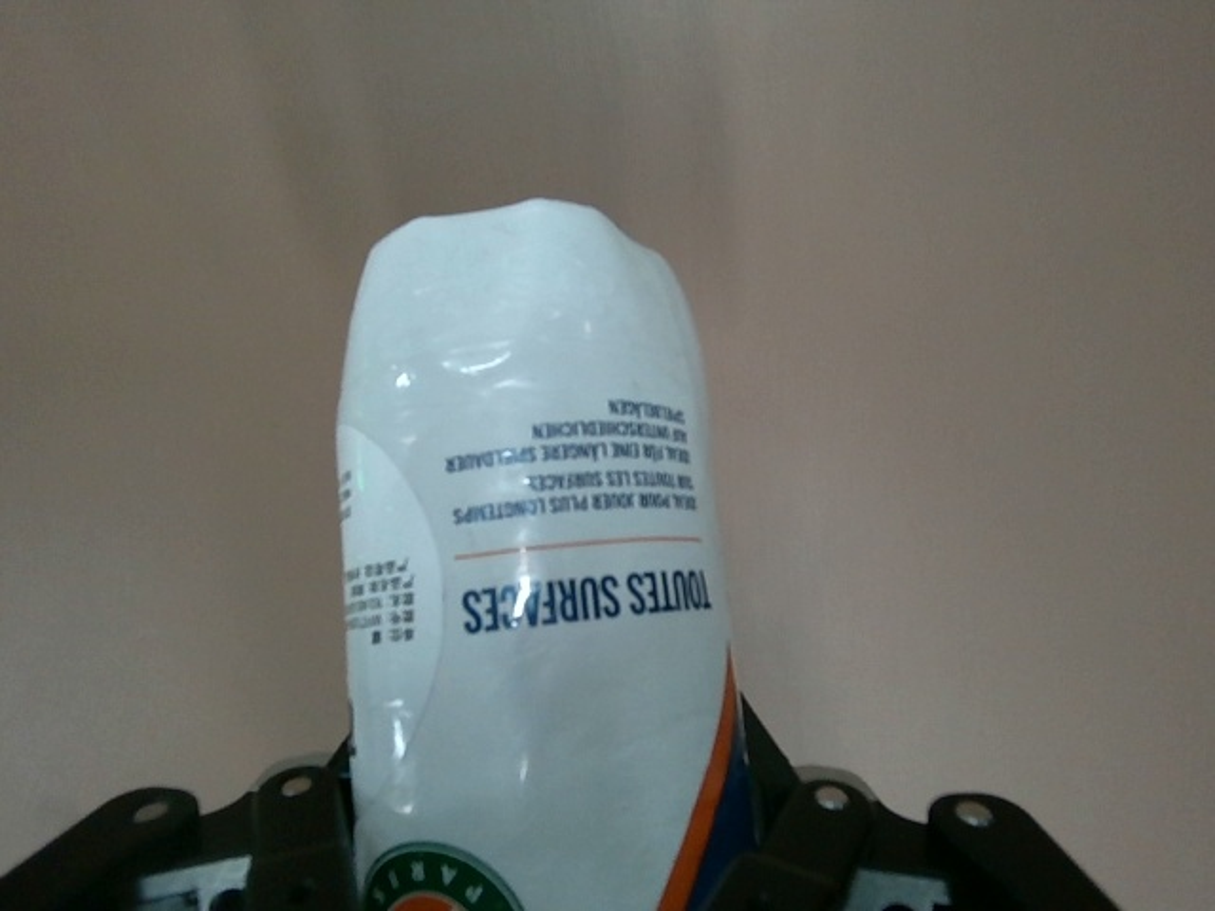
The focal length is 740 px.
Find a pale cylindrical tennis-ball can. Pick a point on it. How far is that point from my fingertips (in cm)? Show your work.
Where the fingertips would meet: at (567, 741), depth ≈ 16.4 cm
Pale cylindrical tennis-ball can: at (551, 763), depth ≈ 11.0 cm
Ahead = object depth - fingertip depth = 11.0 - 16.4 = -5.4 cm
Right of the fingertips ≈ 0.1 cm
Down from the fingertips ≈ -1.7 cm
Total distance = √(ahead² + right² + down²) = √((-5.4)² + 0.1² + (-1.7)²) = 5.7 cm
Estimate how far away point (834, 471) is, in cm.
27.1
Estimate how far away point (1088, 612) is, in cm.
27.9
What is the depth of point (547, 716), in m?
0.11
